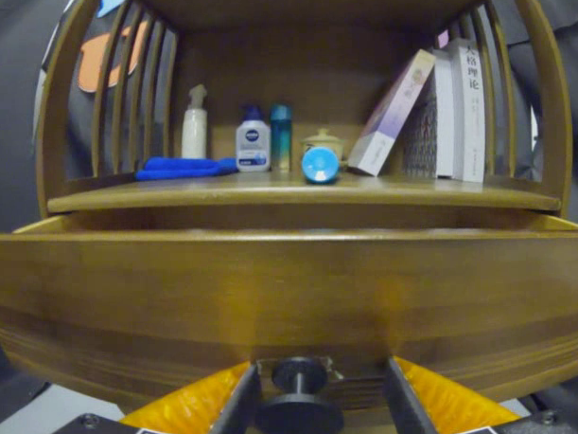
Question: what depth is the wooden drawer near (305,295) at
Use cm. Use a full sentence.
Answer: From where the picture was taken, the wooden drawer near (305,295) is about 12.7 cm away.

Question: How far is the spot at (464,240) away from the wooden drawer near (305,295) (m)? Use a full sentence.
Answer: The vector from the spot at (464,240) to the wooden drawer near (305,295) has a length of 0.076 m.

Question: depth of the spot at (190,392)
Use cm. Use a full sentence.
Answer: Relative to the camera, the spot at (190,392) sits at a depth of 10.1 cm.

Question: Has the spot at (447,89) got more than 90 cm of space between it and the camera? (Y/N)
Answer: N.

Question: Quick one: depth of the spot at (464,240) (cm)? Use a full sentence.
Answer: The distance from the camera to the spot at (464,240) is 11.8 cm.

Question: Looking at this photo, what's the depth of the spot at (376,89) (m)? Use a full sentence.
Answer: Along the camera's viewing axis, the spot at (376,89) is 0.538 m out.

